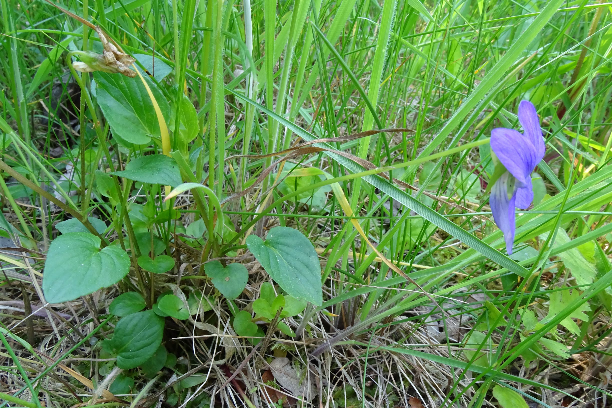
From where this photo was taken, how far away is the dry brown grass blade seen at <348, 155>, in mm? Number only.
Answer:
79
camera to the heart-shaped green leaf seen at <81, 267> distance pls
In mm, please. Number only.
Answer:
69
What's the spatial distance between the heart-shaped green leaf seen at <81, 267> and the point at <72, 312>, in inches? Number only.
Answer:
1.6
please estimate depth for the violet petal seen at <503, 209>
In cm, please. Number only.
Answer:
6.4
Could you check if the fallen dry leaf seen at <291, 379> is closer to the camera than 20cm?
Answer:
yes
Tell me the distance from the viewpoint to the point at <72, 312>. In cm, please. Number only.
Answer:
10.2
